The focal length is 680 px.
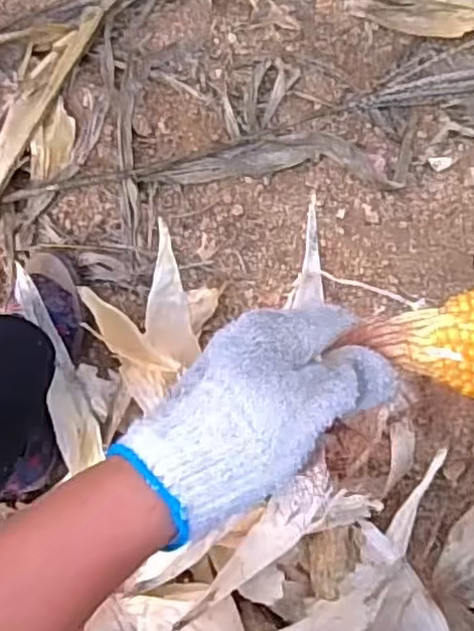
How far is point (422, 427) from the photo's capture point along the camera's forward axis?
2.239 feet

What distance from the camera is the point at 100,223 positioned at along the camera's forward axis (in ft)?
2.408

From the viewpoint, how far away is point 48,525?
263mm

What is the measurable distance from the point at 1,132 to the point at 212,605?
50.3 centimetres

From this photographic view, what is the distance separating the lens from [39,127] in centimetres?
69.9

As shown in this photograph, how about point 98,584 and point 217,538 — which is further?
point 217,538

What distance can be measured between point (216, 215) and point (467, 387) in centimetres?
46.7

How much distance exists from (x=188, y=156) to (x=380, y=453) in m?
0.364

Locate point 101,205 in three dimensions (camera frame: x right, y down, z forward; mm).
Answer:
(-149, -121, 738)

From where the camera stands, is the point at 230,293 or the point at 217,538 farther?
the point at 230,293

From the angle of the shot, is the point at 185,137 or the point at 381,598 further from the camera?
the point at 185,137

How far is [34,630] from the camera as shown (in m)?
0.248

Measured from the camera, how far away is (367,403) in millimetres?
313

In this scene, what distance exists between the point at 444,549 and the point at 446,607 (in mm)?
59

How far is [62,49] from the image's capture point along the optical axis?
73.2cm

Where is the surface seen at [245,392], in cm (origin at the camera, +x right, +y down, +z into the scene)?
(0.3, 3.1, 28.3)

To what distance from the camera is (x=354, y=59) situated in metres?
0.792

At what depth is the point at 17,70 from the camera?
72.7cm

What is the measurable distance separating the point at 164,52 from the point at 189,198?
19.5 centimetres

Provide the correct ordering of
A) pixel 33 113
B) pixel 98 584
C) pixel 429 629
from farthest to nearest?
pixel 33 113 → pixel 429 629 → pixel 98 584

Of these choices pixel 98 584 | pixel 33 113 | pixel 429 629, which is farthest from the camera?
pixel 33 113

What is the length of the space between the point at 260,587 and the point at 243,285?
287mm

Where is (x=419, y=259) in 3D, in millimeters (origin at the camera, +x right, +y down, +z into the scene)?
(185, -58, 687)
